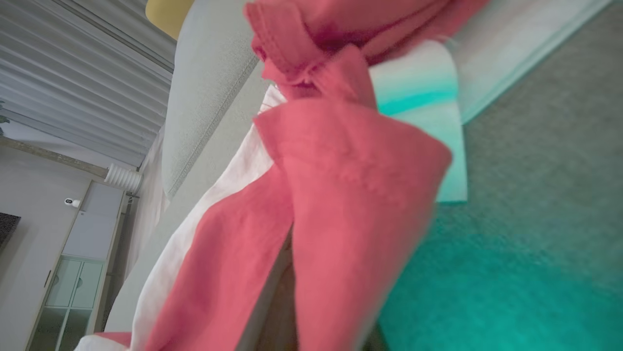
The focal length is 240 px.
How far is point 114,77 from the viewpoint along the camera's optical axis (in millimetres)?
2873

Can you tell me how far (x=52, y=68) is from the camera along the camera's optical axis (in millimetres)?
2586

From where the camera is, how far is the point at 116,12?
8.271 feet

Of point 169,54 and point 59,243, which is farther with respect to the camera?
point 169,54

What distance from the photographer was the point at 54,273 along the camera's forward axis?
1.736 m

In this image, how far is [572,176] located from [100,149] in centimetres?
451.7

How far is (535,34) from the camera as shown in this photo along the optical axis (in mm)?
73

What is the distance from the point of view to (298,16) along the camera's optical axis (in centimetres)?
8.0

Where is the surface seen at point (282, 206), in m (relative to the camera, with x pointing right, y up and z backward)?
(-0.013, -0.005, -0.109)

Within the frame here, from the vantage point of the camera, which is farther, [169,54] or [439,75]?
[169,54]

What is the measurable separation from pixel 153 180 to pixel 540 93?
118.57 inches

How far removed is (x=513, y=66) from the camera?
7.6 centimetres

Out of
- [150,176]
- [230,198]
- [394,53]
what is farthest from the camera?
[150,176]

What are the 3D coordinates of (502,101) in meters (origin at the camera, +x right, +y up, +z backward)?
(0.063, 0.031, -0.077)

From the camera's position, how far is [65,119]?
2.940 metres

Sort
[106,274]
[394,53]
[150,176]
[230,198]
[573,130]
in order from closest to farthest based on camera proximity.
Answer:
[573,130], [394,53], [230,198], [106,274], [150,176]

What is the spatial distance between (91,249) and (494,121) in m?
2.839

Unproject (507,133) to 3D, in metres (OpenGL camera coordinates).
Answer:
(0.062, 0.019, -0.074)

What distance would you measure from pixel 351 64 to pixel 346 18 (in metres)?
0.015

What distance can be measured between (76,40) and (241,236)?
3.969m

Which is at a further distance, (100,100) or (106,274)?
(100,100)

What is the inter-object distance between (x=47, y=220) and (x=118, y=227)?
68.6cm

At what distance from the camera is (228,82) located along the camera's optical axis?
46.4cm
